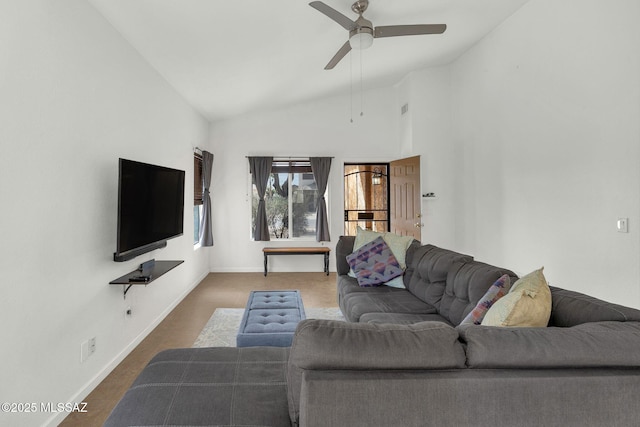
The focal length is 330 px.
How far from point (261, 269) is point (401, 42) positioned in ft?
13.6

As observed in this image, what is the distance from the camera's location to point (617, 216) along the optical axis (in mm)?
2643

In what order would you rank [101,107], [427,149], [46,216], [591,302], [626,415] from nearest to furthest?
[626,415] < [591,302] < [46,216] < [101,107] < [427,149]

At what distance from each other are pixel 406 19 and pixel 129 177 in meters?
3.10

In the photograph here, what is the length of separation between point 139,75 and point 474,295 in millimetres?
3308

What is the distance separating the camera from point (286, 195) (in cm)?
601

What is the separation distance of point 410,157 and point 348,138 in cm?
124

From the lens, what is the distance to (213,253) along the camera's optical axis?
5898 mm

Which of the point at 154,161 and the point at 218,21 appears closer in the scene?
the point at 218,21

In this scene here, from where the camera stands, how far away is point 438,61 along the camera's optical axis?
4957 mm

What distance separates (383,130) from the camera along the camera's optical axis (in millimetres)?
5922

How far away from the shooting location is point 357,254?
3391 mm

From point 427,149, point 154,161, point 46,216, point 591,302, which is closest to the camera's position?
point 591,302

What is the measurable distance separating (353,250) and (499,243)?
1.97 metres

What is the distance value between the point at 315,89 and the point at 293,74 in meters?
0.95

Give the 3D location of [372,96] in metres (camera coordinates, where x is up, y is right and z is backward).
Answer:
(2.08, 0.93, -5.91)

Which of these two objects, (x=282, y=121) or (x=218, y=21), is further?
(x=282, y=121)

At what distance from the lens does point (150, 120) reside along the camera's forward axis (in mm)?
3299

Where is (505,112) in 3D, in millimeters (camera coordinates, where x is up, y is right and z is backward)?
(1216, 2234, -4004)

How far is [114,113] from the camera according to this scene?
102 inches

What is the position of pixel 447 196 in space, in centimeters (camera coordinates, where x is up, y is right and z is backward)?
(26, 198, -517)

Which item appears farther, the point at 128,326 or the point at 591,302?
the point at 128,326

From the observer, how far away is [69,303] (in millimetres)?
2066
